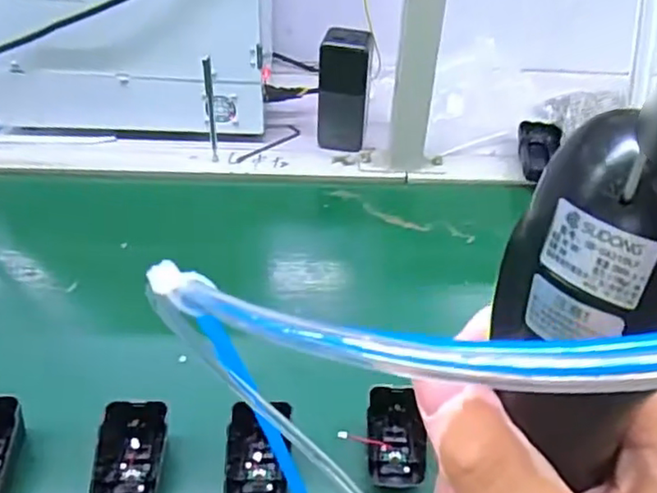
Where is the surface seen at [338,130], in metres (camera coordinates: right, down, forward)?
(0.012, -0.135, 0.732)

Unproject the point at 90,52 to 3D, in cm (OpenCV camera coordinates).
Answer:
(-25.1, -20.5, 68.7)

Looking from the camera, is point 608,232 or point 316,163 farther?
point 316,163

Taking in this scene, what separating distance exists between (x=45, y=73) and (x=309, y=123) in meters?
0.294

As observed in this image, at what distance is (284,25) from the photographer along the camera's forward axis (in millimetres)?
905

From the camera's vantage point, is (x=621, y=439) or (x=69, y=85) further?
(x=69, y=85)

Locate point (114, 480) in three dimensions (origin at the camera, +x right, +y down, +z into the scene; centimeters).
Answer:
(-14.2, 15.6, 43.1)

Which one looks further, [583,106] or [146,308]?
[583,106]

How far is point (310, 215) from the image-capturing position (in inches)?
25.46

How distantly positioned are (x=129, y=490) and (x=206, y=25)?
0.462m

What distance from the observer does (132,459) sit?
440 millimetres

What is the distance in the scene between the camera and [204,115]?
2.324 feet

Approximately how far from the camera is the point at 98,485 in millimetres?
423

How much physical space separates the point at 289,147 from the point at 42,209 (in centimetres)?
27.2

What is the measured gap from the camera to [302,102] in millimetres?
821

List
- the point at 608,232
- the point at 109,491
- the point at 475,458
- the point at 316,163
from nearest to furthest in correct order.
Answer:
the point at 608,232 → the point at 475,458 → the point at 109,491 → the point at 316,163

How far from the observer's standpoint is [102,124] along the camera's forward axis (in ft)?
2.370

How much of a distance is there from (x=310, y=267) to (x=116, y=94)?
29.6 centimetres

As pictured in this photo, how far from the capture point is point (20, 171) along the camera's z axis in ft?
2.155

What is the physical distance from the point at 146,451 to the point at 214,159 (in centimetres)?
35.7

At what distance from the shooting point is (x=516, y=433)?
0.166 metres

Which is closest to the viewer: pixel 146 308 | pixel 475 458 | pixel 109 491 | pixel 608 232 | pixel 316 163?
pixel 608 232

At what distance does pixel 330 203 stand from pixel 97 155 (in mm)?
258
